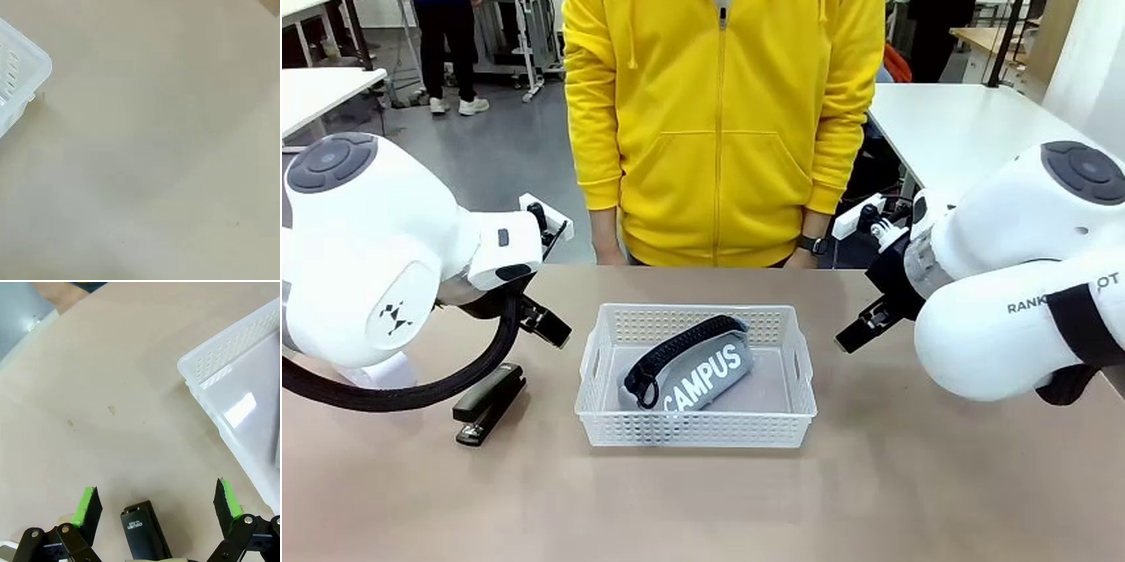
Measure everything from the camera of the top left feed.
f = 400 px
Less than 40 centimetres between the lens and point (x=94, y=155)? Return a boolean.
True
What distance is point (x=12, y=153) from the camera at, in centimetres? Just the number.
24.4
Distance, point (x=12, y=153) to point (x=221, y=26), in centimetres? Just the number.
17.8
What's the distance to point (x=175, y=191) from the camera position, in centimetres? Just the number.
25.5
